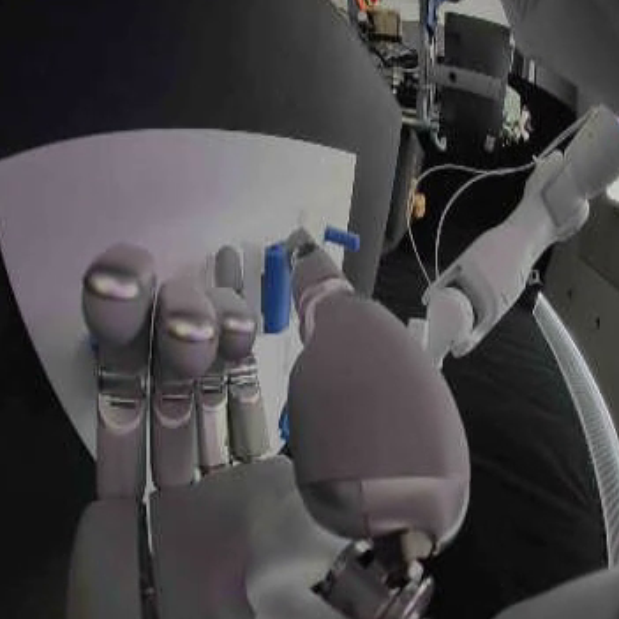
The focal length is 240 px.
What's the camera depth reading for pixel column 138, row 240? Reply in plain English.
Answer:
9.9 cm from the camera.
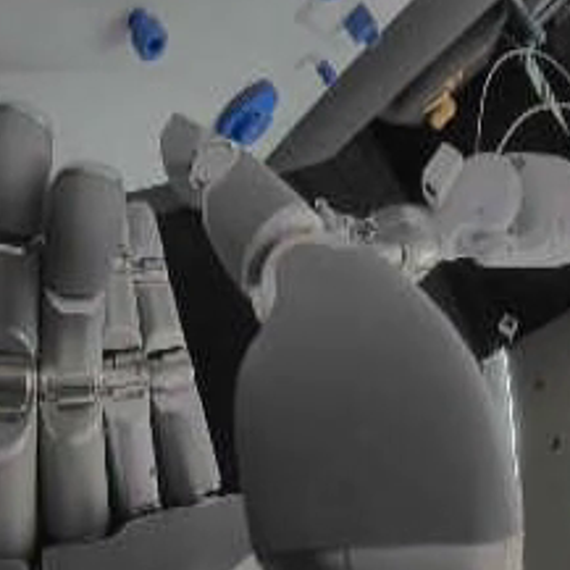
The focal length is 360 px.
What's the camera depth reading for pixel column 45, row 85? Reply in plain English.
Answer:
12.0 cm from the camera.
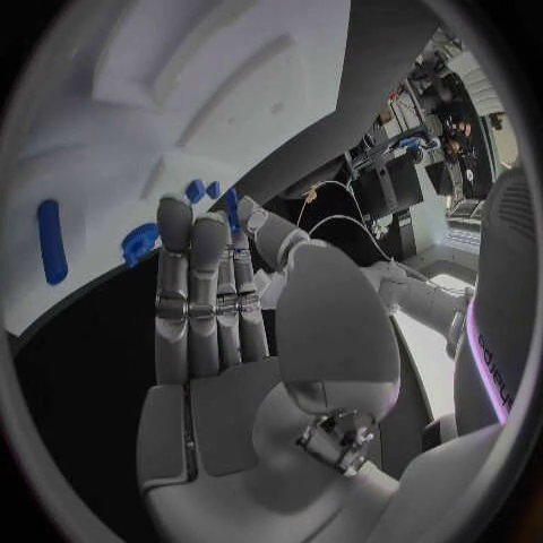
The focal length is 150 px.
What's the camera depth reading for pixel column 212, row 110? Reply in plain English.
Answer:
8.7 cm from the camera.
